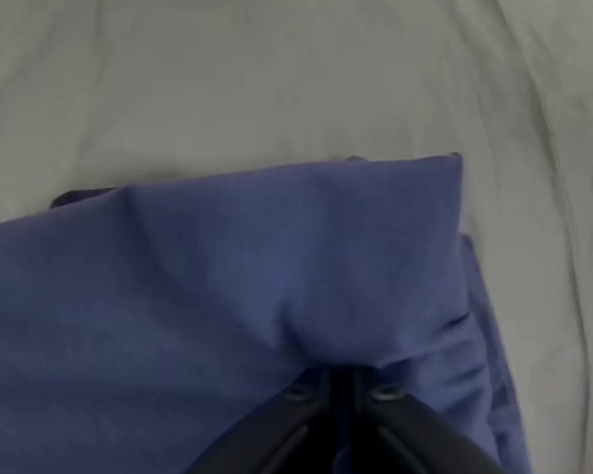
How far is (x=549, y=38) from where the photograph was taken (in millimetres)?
171

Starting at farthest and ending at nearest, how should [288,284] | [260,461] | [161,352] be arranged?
[161,352], [288,284], [260,461]

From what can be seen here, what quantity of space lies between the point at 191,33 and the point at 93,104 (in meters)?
0.06

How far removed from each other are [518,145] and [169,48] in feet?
0.60

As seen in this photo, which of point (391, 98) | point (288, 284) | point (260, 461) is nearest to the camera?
point (260, 461)

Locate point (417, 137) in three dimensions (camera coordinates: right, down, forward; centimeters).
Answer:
(5.1, -4.3, 15.1)

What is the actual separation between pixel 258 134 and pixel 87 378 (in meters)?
0.12

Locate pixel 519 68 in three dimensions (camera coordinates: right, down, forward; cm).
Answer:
(11.8, -9.0, 16.2)

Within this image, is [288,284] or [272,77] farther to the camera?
[272,77]

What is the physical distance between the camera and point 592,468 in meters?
0.10

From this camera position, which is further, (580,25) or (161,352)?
(580,25)

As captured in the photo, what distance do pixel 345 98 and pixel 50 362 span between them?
170 mm

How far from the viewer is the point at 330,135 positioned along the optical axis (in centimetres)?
15.3

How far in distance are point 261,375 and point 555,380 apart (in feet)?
0.37

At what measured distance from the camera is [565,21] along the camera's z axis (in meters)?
0.18

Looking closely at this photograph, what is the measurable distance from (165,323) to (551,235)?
0.16m

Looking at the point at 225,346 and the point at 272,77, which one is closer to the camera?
the point at 225,346

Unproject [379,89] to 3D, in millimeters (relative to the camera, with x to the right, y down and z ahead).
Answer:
(37, -68, 160)

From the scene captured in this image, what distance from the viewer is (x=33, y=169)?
0.16m

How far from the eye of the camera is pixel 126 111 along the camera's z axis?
0.16m

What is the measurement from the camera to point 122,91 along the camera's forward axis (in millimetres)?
169

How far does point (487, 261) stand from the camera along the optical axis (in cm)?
13.3

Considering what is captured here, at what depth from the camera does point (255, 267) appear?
0.342 ft
